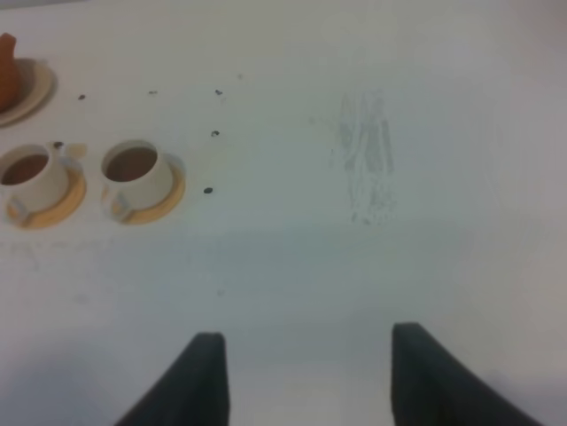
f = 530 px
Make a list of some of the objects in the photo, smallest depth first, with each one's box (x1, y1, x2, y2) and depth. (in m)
1. white coffee cup: [101, 140, 174, 222]; 0.441 m
2. white coffee cup: [0, 145, 69, 224]; 0.460 m
3. round wooden coaster: [102, 164, 185, 225]; 0.460 m
4. round wooden coaster: [18, 168, 87, 230]; 0.489 m
5. beige round plate: [0, 59, 54, 126]; 0.590 m

